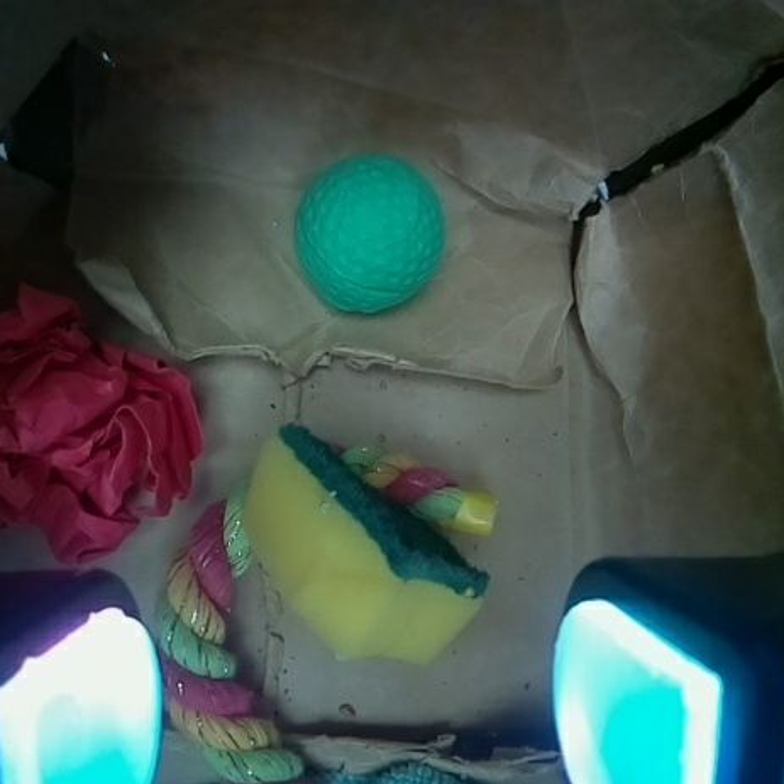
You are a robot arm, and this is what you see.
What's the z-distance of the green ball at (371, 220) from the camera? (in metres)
Around 0.135m.
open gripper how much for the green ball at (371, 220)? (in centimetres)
Probably around 3.8cm.
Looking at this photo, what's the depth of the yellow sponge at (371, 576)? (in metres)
The yellow sponge at (371, 576) sits about 0.110m away.
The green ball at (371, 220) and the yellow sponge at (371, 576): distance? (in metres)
Approximately 0.083m.
